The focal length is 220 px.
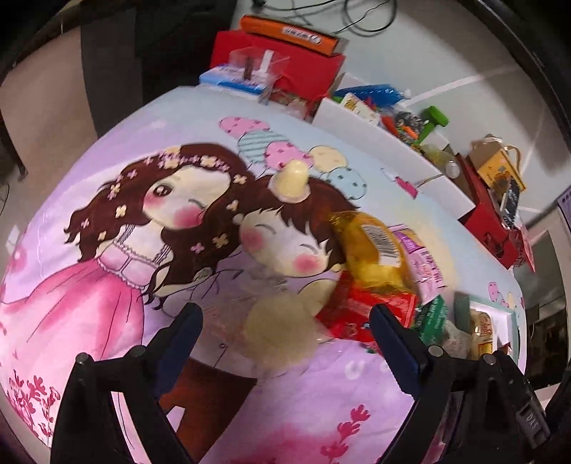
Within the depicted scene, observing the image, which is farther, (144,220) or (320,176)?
(320,176)

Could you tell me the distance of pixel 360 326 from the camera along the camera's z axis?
6.34 inches

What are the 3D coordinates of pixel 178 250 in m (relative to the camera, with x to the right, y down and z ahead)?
(-0.094, 0.004, 0.178)

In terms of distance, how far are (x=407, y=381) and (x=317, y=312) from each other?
0.125 meters

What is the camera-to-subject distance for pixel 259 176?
0.241 m

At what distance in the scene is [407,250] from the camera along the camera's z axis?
223 mm

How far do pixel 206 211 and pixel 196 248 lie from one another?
0.039m

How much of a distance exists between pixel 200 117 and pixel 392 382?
0.408m

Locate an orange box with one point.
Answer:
(289, 34)

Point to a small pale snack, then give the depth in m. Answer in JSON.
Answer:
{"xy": [291, 180], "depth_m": 0.228}

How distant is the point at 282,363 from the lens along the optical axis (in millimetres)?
135

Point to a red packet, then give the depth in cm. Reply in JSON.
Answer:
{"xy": [360, 310], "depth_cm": 16.6}

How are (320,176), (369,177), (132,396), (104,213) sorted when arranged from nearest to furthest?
(132,396)
(104,213)
(320,176)
(369,177)

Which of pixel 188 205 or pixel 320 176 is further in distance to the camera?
pixel 320 176

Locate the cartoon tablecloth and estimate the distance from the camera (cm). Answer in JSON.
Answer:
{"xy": [106, 285], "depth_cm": 14.2}

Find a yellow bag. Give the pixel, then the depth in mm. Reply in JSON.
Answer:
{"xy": [371, 246], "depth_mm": 178}

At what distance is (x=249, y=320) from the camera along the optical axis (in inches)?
5.67

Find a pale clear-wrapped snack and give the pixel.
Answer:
(278, 332)

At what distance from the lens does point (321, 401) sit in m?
0.155

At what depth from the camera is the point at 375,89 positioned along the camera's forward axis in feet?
1.453

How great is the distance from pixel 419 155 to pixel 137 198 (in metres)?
0.455

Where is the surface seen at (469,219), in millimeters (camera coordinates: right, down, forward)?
(468, -66, 407)

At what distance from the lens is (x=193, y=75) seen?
0.374m
